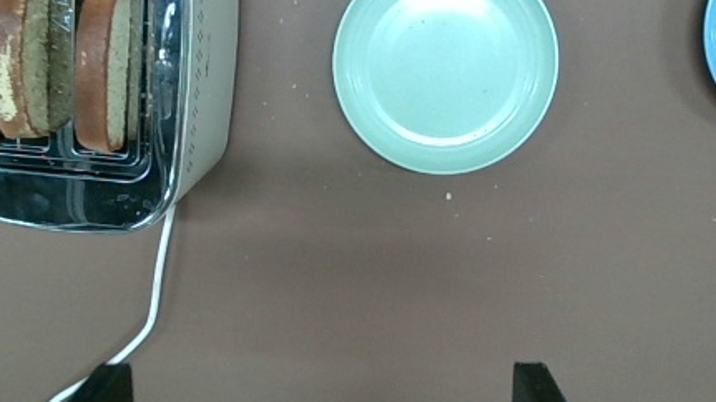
How far ahead of your fingertips is the slice at (103, 34), counting only the way the gripper faces? Tell me briefly.
=> About 214 millimeters, forward only.
Distance, please: fingertips to the mint-green plate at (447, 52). Tell me briefly.
=> 446 millimeters, roughly.
Determine whether the slice at (103, 34) is positioned to the right of the gripper in the frame.
=> nope
on the wrist cam picture how far up or down is the slice at (103, 34) from where the fingers aim
Tell me briefly.
=> 101 millimeters up.
